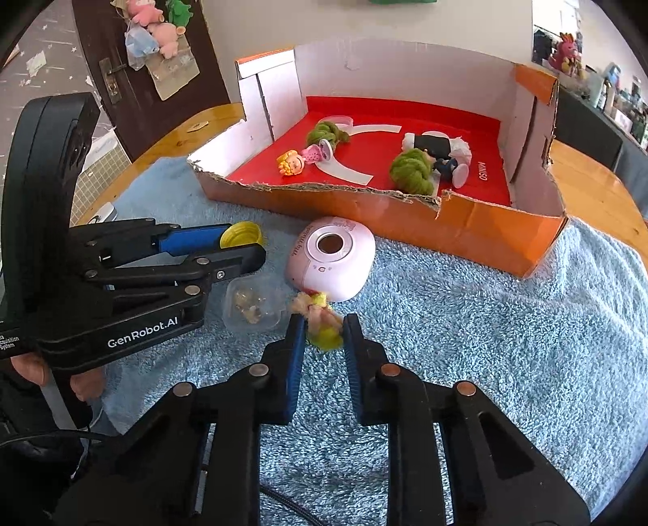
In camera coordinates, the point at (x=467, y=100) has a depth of eight inches.
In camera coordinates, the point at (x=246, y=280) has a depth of six inches.
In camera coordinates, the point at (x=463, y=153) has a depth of seven inches.
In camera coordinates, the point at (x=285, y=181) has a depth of eight inches.
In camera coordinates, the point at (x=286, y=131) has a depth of ten inches.
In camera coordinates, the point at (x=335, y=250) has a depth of five inches.
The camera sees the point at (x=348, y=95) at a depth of ten inches.
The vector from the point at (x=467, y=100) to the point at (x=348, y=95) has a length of five inches.
